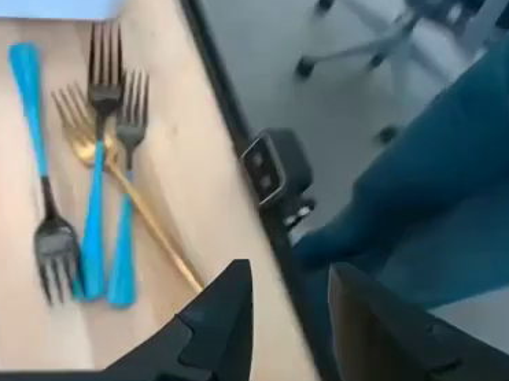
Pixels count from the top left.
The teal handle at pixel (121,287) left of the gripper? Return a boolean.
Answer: true
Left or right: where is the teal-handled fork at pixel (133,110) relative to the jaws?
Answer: Left for the teal-handled fork at pixel (133,110).
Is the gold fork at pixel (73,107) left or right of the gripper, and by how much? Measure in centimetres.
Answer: It's 14.3 centimetres left.
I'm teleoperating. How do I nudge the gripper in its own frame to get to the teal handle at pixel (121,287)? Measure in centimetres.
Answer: You'd move 9.5 centimetres left, 9.3 centimetres down and 15.4 centimetres forward.
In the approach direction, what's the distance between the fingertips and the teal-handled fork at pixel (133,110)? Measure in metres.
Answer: I'd say 0.248 metres.
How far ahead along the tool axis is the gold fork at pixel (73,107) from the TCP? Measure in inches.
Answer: Around 9.2 inches to go.
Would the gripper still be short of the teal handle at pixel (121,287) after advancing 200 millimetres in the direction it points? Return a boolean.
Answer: false
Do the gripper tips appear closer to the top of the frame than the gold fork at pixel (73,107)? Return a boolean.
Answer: False.
